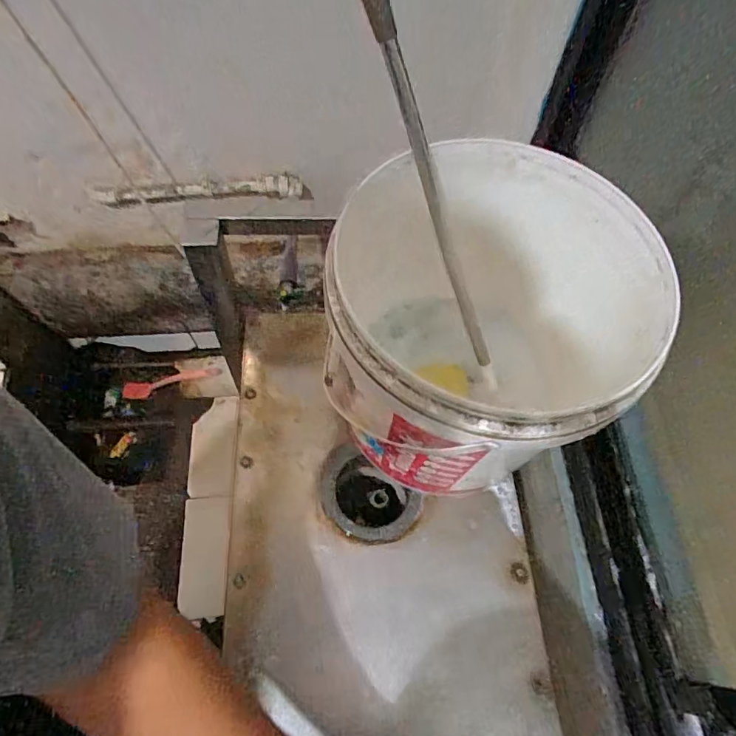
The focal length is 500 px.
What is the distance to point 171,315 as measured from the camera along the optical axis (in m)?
1.297

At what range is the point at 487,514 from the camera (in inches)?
25.42

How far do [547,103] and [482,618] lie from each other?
69.9cm

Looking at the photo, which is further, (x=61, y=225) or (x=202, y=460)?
(x=202, y=460)

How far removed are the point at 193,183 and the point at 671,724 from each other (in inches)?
42.38

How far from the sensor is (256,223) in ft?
2.056

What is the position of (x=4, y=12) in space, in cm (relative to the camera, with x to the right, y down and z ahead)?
(-48.0, -46.8, 66.4)

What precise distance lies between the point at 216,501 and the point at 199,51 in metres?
1.079

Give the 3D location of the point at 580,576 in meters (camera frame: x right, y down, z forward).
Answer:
(0.256, 0.250, 0.605)

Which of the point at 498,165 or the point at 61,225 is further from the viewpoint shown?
the point at 61,225

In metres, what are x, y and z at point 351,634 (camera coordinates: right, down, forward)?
(-0.019, 0.305, 0.576)

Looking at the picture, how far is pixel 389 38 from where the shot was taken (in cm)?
46.3

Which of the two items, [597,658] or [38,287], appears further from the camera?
[38,287]

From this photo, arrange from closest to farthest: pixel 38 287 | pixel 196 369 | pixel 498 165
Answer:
pixel 498 165
pixel 38 287
pixel 196 369

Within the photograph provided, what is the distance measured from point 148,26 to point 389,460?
58.7cm

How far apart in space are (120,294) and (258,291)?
1.089 ft

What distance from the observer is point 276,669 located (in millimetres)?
553

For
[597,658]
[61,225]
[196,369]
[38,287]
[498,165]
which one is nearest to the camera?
[498,165]

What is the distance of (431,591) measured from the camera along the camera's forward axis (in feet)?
2.007

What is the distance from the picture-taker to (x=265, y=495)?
0.642m

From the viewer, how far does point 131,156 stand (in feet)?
2.905

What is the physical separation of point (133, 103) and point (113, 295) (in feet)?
1.817

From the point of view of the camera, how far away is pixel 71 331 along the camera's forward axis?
4.528 ft
